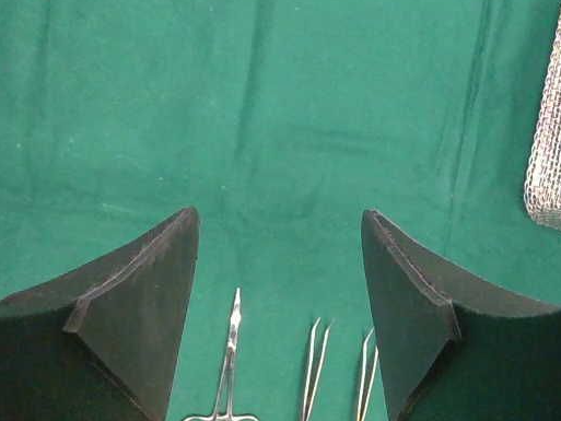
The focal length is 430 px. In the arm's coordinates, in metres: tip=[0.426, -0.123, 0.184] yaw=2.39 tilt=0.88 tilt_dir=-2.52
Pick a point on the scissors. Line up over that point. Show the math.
Scissors: pixel (231, 351)
Spot straight below the gripper: (235, 187)
Gap right in the image ≈ -0.003 m
Gap up in the image ≈ -0.122 m
Image right, in the arm's axes = (cos(yaw), sin(yaw)) = (cos(2.39), sin(2.39)) = (-0.731, 0.683)
Image up, in the arm's axes = (-sin(yaw), cos(yaw)) = (-0.683, -0.731)
Move = gap right × image right + gap up × image up = -0.003 × (-0.731, 0.683) + (-0.122) × (-0.683, -0.731) = (0.086, 0.087) m
Goal = tip + move = (0.426, -0.123) + (0.086, 0.087) = (0.512, -0.036) m
Length of the move = √(0.086² + 0.087²) = 0.122 m
Lined up before moving (within 0.02 m)? 0.122 ≥ 0.02, so no
